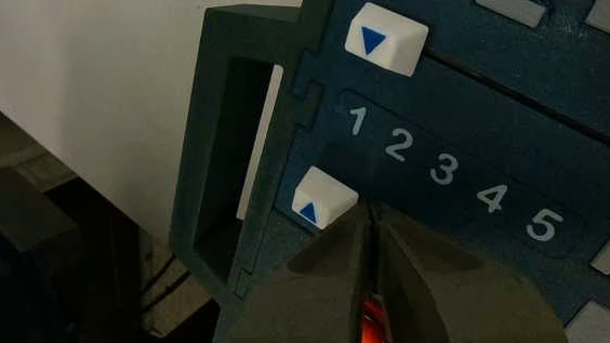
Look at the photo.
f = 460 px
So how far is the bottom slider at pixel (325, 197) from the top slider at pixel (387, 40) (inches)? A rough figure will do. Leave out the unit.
2
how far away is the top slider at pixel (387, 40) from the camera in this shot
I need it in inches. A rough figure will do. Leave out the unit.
4
